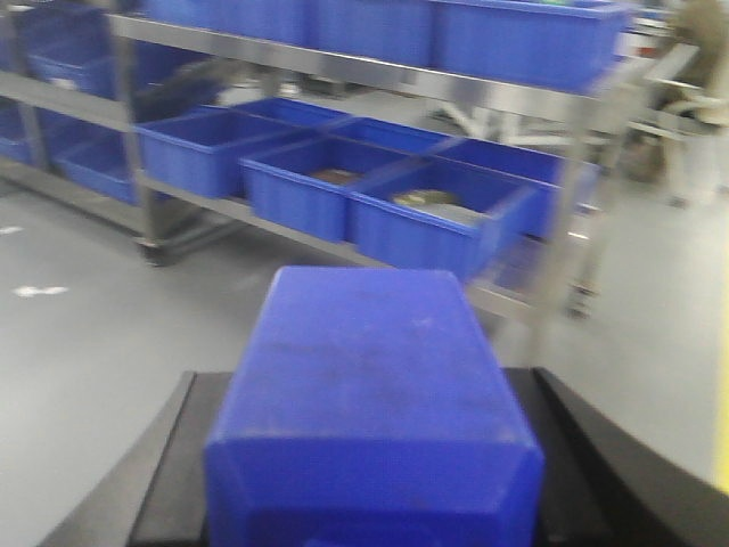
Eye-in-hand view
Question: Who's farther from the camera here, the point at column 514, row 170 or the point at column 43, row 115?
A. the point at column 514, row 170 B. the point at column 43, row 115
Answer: B

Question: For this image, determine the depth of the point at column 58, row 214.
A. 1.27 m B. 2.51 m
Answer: B

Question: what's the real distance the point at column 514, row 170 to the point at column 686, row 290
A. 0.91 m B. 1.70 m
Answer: A

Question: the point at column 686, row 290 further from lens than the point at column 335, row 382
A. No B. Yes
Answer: B

